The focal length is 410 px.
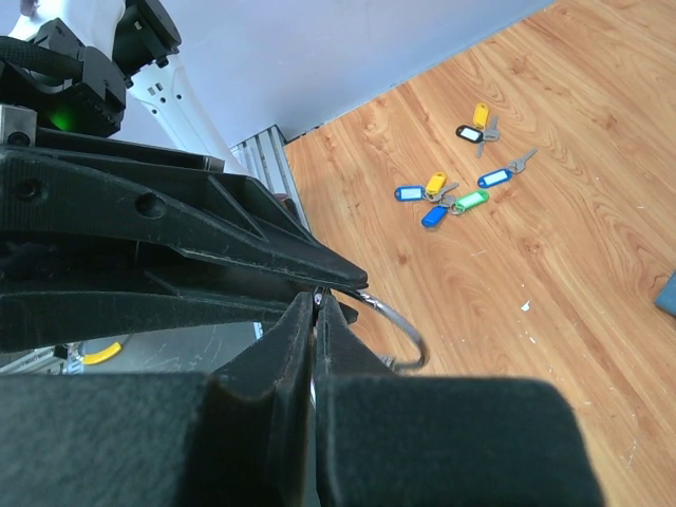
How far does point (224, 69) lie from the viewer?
0.723m

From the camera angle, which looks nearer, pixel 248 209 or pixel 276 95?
pixel 248 209

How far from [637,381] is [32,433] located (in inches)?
21.11

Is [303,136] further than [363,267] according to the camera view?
Yes

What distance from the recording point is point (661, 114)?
0.557m

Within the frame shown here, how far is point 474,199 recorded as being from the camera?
591 millimetres

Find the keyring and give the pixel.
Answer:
(410, 334)

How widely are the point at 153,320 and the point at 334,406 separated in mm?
130

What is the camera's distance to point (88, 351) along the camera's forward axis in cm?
72.9

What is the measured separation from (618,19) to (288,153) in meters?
0.596

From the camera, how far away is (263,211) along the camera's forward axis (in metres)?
0.185

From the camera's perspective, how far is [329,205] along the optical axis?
2.280 feet

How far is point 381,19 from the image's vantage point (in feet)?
2.393

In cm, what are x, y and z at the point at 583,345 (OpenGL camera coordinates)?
(28.1, -10.7, -46.0)

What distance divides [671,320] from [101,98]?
1.851 ft

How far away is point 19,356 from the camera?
2.502 ft

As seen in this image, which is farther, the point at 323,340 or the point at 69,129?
the point at 69,129

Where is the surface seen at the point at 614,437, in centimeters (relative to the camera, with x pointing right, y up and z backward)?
(28.3, -18.9, -41.1)
